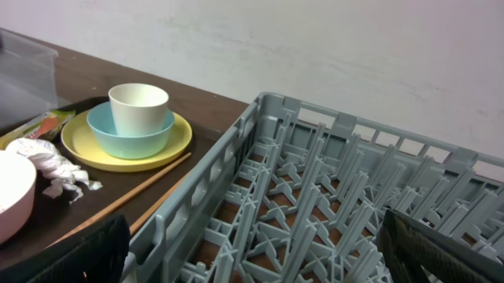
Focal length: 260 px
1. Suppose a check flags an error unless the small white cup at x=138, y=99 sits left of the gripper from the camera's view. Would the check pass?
Yes.
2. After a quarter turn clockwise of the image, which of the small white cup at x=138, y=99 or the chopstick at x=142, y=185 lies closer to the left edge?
The chopstick.
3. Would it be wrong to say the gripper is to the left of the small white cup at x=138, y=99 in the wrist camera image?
Yes.
